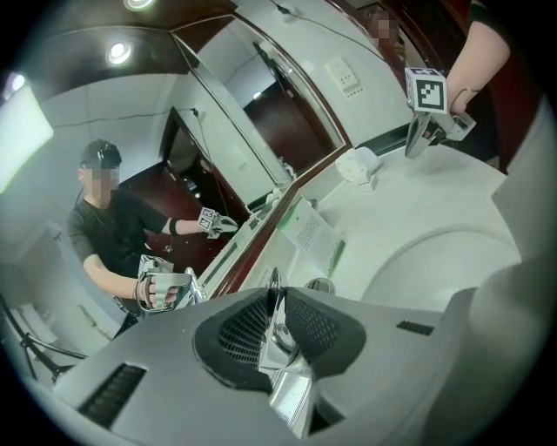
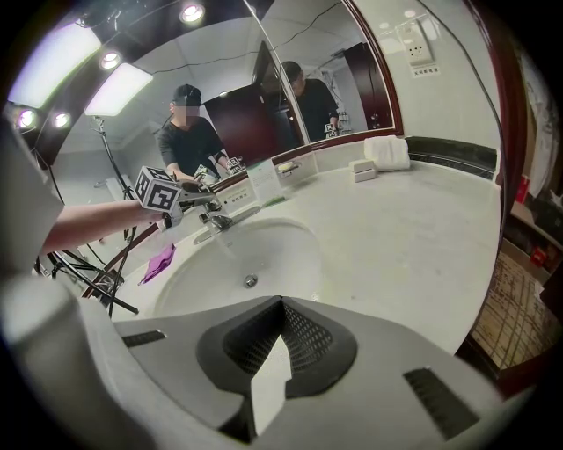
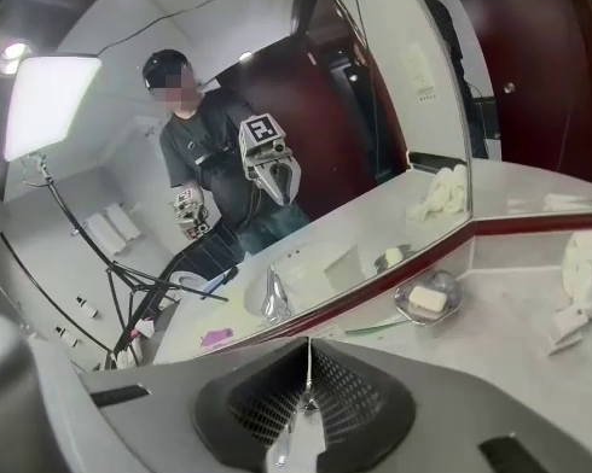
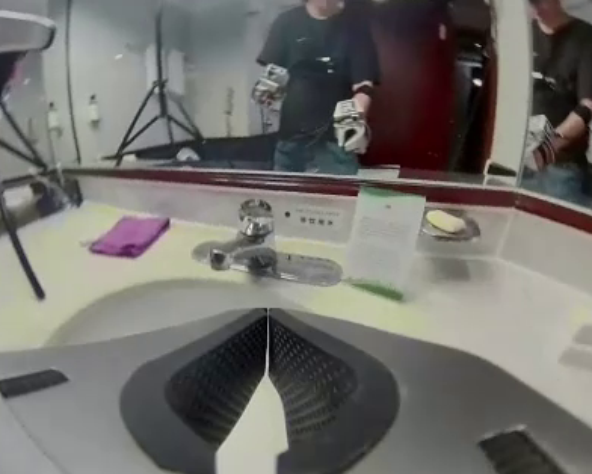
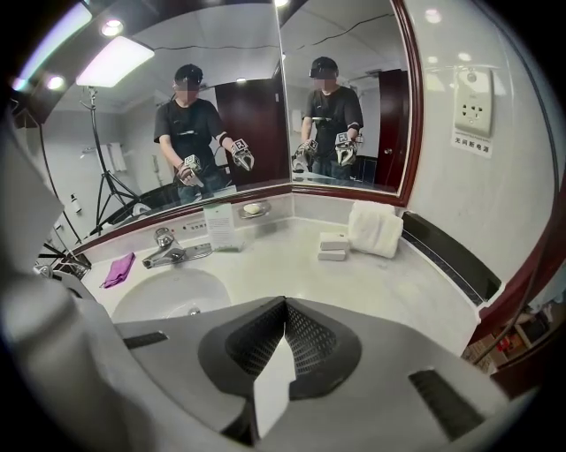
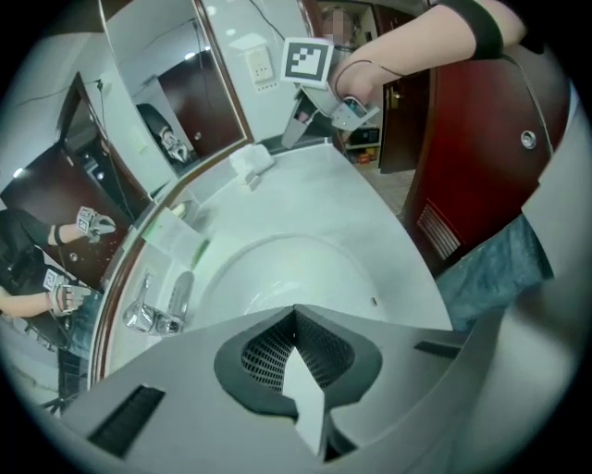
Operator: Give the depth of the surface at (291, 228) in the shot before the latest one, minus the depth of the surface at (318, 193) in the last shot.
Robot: 9.2 cm.
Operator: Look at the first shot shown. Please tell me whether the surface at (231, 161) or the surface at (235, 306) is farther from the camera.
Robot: The surface at (231, 161).
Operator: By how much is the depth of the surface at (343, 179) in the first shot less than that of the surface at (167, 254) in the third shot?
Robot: 119.1 cm.
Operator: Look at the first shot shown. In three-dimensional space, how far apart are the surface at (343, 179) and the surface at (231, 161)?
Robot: Around 73.9 cm.
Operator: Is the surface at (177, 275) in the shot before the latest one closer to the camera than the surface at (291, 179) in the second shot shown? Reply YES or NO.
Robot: YES.
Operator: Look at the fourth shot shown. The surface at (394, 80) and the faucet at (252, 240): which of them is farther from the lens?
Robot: The surface at (394, 80).
